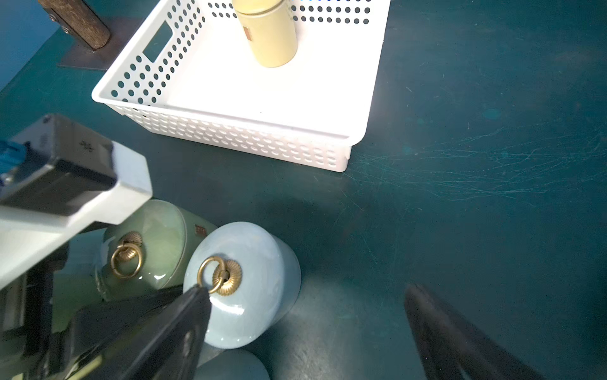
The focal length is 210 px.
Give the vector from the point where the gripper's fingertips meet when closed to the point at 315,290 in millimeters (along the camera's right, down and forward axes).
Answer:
(13, 59, 138)

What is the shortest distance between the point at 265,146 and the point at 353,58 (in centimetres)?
20.9

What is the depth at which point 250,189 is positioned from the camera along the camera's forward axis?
0.287 metres

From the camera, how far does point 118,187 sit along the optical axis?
0.361ft

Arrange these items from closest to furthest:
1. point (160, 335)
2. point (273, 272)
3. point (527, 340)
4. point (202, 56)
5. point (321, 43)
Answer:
1. point (160, 335)
2. point (273, 272)
3. point (527, 340)
4. point (321, 43)
5. point (202, 56)

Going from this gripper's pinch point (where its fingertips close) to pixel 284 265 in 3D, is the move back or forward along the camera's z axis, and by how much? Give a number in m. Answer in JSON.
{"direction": "forward", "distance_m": 0.075}

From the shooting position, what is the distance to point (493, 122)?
277 mm

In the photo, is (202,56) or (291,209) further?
(202,56)

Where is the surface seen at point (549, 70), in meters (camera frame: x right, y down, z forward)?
(0.344, -0.145, 0.295)

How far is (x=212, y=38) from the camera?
0.410 meters

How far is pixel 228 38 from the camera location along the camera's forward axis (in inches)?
15.87

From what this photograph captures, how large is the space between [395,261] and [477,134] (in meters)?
0.188

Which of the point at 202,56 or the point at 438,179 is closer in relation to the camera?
the point at 438,179

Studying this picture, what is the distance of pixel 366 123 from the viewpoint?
21.3cm

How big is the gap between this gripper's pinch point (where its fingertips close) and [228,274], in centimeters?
8.1

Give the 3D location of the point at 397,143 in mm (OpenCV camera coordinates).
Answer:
(125, -48, 282)

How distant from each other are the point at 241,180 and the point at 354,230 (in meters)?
0.161

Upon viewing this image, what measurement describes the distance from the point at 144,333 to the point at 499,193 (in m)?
0.331

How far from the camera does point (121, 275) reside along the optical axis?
164 millimetres

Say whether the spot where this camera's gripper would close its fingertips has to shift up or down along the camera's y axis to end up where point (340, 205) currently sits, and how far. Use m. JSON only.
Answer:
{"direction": "up", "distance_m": 0.024}

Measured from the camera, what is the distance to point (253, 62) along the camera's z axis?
0.370m

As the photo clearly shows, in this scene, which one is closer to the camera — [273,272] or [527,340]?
[273,272]

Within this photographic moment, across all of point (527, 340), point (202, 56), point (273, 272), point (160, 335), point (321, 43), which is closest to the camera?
point (160, 335)

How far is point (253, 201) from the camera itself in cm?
28.0

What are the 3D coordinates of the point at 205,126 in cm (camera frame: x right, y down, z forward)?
(-11.9, -6.4, 26.1)

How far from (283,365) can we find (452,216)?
23.4 cm

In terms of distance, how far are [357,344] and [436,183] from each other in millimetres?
190
